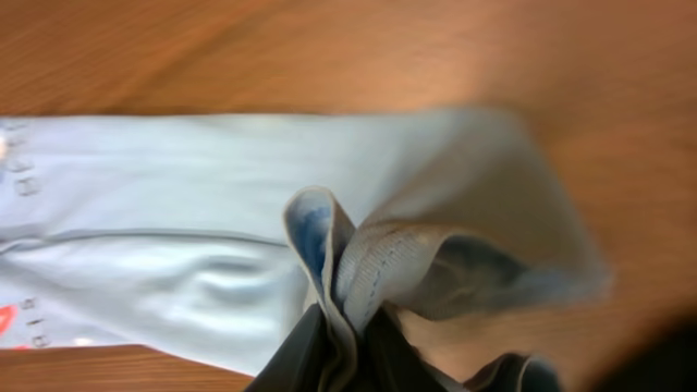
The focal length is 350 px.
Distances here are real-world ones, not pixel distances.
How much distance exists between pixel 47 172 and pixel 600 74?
0.371 metres

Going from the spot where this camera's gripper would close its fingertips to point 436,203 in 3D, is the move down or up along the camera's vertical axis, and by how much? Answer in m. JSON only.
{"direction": "up", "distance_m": 0.030}

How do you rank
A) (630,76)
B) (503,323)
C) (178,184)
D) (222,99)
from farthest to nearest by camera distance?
(178,184), (222,99), (503,323), (630,76)

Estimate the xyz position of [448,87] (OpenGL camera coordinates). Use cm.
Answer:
(5.3, 5.5, -18.1)

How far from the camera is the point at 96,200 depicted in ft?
0.869

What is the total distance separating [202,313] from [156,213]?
0.258 feet

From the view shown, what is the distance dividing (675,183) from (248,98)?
0.734ft

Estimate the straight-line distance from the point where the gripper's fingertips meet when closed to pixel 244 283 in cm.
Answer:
16.2

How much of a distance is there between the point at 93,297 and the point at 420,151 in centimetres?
28.5

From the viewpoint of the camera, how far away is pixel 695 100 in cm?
15.4

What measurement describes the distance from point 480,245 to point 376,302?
0.114 metres

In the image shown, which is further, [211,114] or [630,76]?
[211,114]

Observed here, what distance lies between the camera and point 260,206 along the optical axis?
0.739ft

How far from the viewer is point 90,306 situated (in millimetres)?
288

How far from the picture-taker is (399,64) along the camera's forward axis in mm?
186

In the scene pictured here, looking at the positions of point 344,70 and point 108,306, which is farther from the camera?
point 108,306

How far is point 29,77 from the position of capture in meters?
0.260

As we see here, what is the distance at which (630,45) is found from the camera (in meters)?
0.157

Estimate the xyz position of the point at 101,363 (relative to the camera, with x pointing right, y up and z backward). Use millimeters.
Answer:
(-207, -144, -297)

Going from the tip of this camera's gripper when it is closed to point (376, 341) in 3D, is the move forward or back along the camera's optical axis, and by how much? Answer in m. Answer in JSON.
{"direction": "back", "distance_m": 0.024}

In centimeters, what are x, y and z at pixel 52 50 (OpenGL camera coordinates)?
(-20.9, 10.3, -25.0)

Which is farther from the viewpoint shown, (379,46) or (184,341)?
(184,341)

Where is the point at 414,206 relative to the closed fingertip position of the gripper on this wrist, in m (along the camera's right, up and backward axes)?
(0.038, 0.028, -0.098)

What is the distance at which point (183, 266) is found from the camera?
0.252 m

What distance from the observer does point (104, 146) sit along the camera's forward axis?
0.829 ft

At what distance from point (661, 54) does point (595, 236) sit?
0.086 metres

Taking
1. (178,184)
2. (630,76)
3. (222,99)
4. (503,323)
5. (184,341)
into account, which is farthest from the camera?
(184,341)
